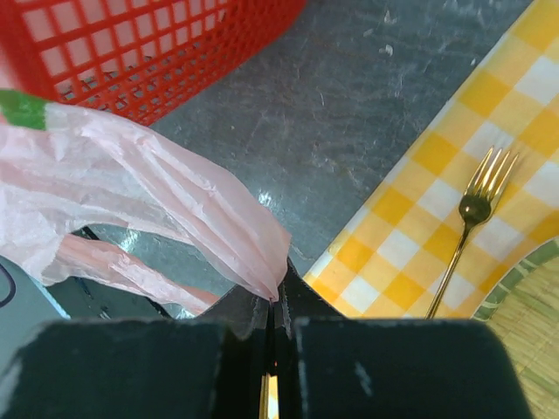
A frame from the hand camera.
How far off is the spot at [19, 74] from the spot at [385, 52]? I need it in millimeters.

250 mm.

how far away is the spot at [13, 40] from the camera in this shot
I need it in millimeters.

124 mm.

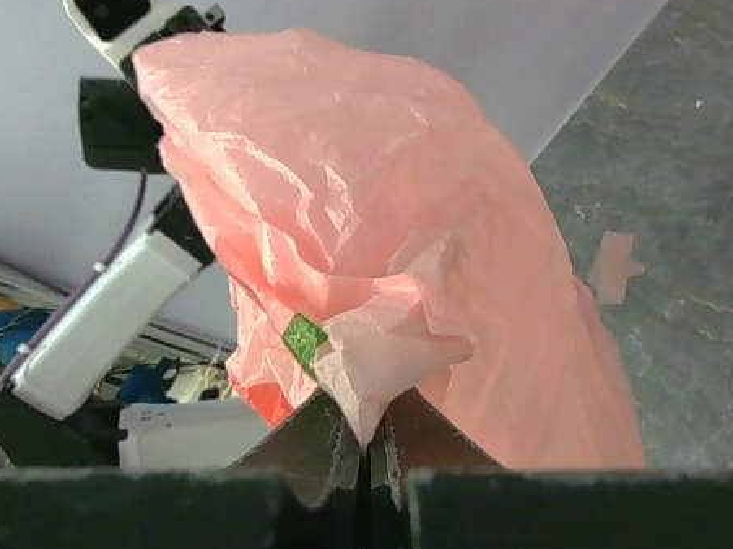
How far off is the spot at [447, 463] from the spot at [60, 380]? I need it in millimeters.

525 mm.

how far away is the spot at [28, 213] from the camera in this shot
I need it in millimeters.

800 mm.

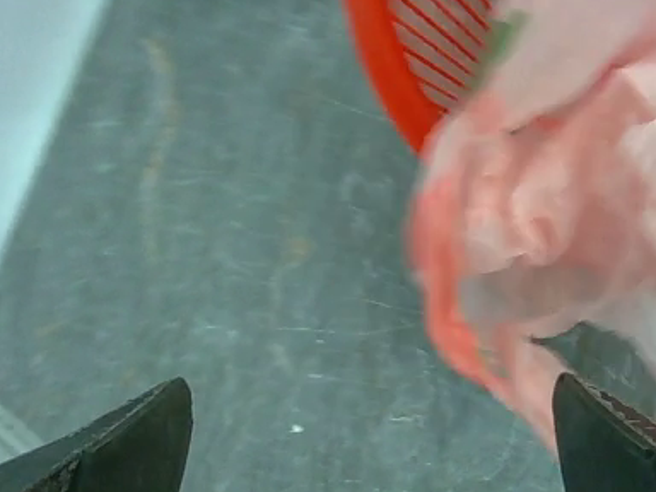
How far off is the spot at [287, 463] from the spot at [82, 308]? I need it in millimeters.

227 mm.

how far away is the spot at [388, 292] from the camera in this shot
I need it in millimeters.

446 mm.

